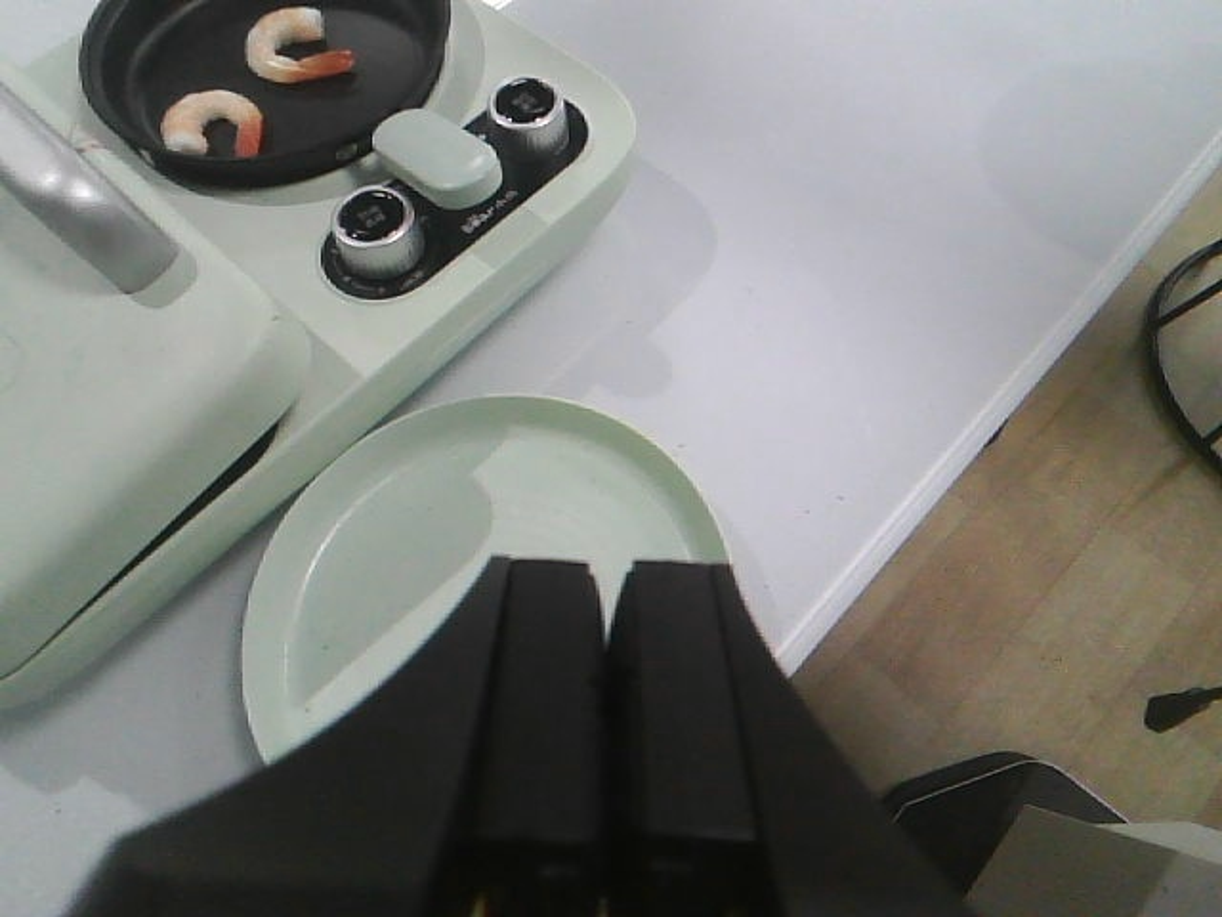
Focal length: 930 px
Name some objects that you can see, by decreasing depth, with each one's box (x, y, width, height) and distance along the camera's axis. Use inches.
- shrimp: [246, 6, 109, 78], 17.7 in
- black frying pan: [80, 0, 371, 187], 17.5 in
- shrimp: [160, 90, 103, 69], 16.6 in
- pale green plate: [242, 395, 485, 365], 14.7 in

